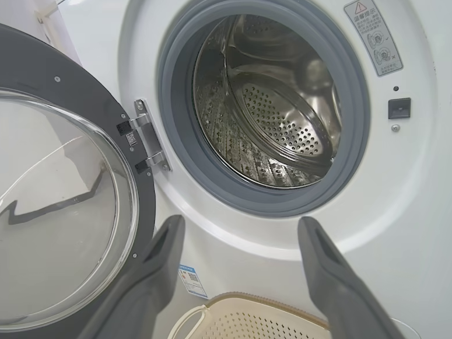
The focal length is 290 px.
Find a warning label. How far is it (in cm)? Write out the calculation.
Location: (372, 35)
Opposite edges: (357, 1), (393, 72)
Apparent span = sqrt((393 - 357)**2 + (72 - 1)**2) = 80 px
True span ~ 7.8 cm
Distance from the camera = focal length * true span / apparent span = 290 * 7.8 / 80 = 28.3 cm
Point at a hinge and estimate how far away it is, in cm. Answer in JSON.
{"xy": [148, 143], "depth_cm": 50.4}
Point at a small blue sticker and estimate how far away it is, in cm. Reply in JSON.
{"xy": [192, 280], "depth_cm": 67.7}
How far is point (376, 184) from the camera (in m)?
0.354
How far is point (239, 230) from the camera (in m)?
0.527
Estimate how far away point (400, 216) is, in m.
0.340
